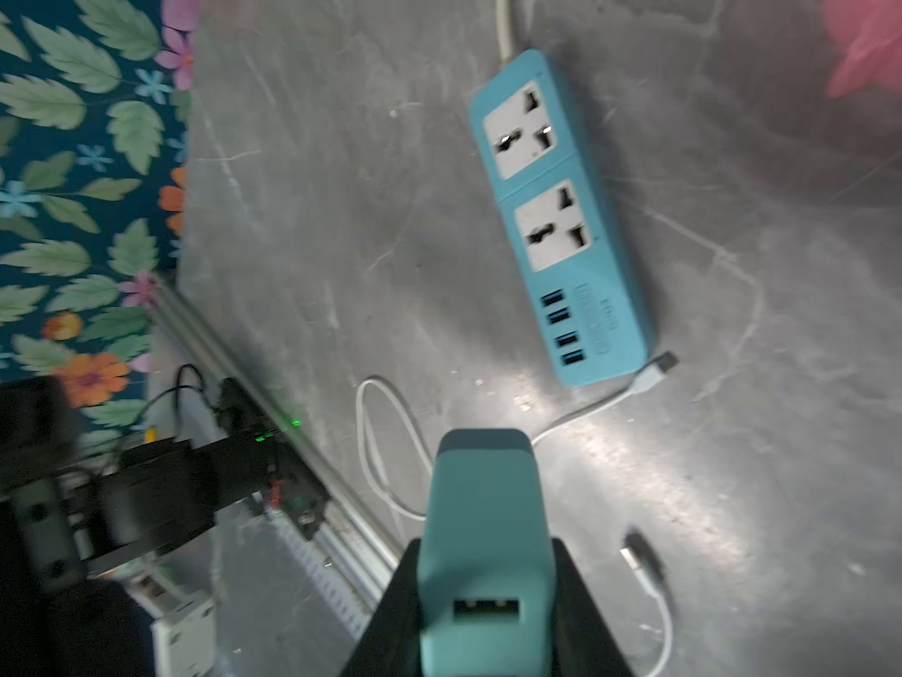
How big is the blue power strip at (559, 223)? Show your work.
Actual size ≈ 16.2 cm
Edges: (505, 67), (613, 376)
Size in the image = sqrt((613 - 505)^2 + (376 - 67)^2) = 327 px
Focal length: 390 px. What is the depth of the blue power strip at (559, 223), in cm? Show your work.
Depth = focal length * actual size / size in the image = 390 * 16.2 / 327 = 19.3 cm
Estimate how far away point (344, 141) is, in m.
0.32
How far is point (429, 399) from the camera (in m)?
0.31
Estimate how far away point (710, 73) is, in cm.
18.1
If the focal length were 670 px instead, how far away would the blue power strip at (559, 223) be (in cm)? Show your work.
Depth = focal length * actual size / size in the image = 670 * 16.2 / 327 = 33.2 cm
